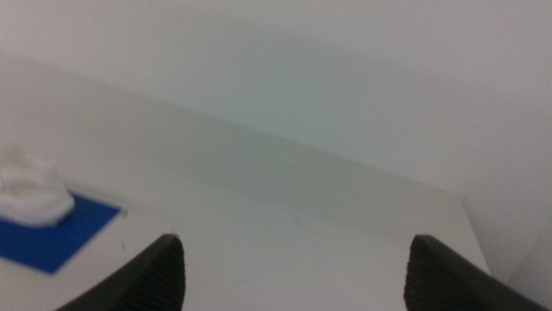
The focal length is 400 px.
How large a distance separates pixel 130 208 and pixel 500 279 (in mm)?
617

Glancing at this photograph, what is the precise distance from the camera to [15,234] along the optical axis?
0.34 meters

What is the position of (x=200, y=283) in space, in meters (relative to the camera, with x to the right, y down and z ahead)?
(-0.065, 0.108, 0.341)

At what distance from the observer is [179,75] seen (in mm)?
653

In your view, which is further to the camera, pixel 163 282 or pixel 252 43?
pixel 252 43

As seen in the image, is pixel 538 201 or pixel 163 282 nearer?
pixel 163 282

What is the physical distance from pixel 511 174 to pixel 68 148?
628mm

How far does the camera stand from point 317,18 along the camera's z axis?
0.58 m

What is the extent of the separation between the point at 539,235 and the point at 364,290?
42.2 cm

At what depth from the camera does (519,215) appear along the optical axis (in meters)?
0.64

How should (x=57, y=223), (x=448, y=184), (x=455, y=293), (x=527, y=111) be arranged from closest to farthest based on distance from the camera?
1. (x=455, y=293)
2. (x=57, y=223)
3. (x=527, y=111)
4. (x=448, y=184)

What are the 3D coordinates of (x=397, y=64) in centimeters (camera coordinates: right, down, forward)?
(17.6, -13.2, 58.7)

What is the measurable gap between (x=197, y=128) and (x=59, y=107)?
0.660ft

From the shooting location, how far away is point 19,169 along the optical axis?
1.245 ft

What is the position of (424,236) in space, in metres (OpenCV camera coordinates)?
(0.041, 0.023, 0.113)

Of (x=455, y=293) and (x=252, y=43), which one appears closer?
(x=455, y=293)

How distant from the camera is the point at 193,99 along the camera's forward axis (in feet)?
2.19

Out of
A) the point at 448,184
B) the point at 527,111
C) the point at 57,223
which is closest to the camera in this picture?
the point at 57,223

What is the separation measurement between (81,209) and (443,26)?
1.661 ft

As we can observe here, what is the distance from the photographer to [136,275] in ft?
0.29

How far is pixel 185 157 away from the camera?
1.765 ft

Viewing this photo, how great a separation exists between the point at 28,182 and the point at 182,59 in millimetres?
333

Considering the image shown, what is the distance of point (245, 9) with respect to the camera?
594 mm
